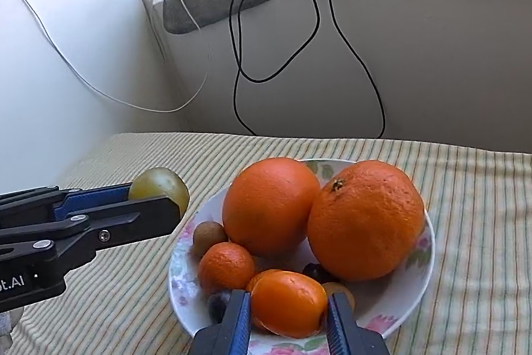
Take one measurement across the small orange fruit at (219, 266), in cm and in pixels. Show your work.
True size: about 3.5 cm
Endpoints: (197, 269), (254, 263)
Size in pixels = sqrt((254 - 197)^2 + (269 - 263)^2) = 57 px
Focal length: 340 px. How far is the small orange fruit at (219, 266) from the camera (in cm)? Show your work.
Depth = focal length * true size / size in pixels = 340 * 3.5 / 57 = 20.9 cm
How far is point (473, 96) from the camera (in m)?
0.41
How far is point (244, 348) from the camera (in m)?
0.10
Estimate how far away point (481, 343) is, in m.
0.16
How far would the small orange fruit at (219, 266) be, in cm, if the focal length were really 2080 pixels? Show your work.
Depth = focal length * true size / size in pixels = 2080 * 3.5 / 57 = 127.7 cm
